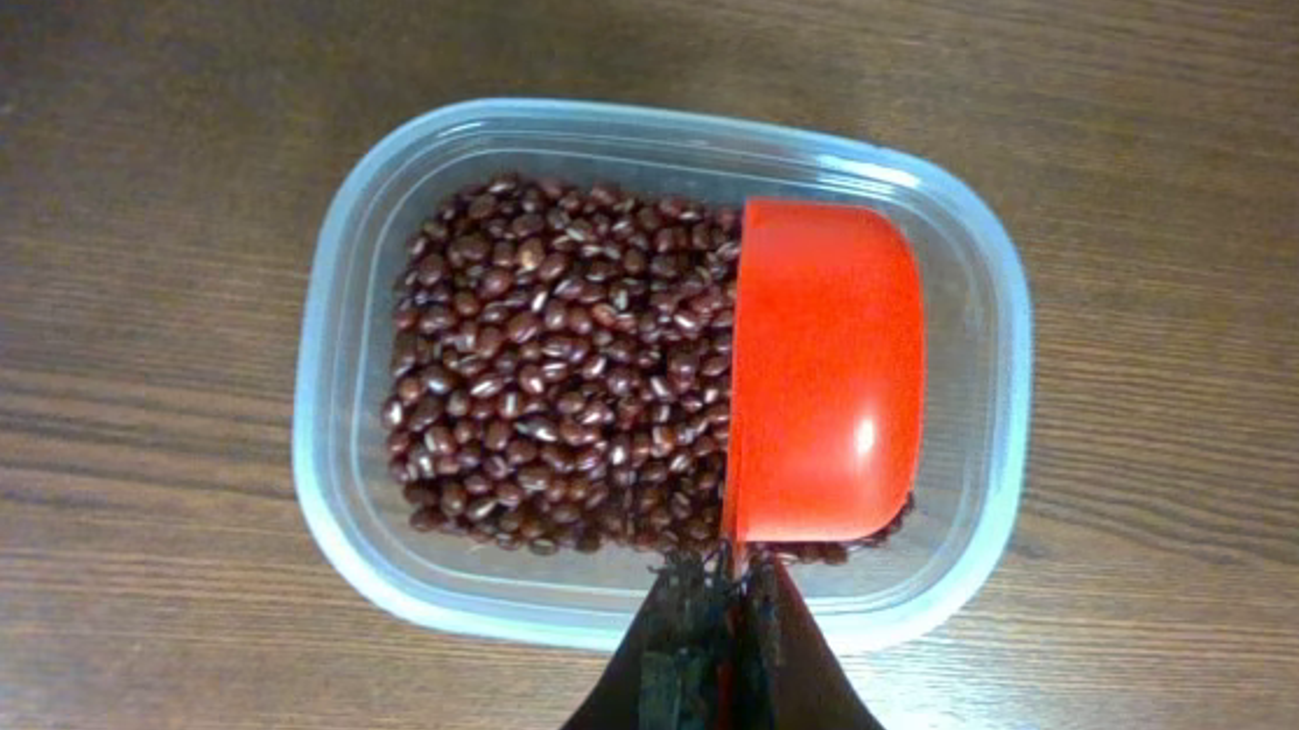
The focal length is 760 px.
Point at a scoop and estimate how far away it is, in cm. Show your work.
Location: (826, 348)
Edge pixels: (818, 540), (838, 207)
Size in pixels = √((838 − 818)² + (540 − 207)²) = 334 px
True size ≈ 5.1 cm
Distance from the camera = focal length × true size / size in pixels = 760 × 5.1 / 334 = 11.6 cm
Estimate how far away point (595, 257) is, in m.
0.189
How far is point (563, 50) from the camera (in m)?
0.242
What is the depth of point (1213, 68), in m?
0.277
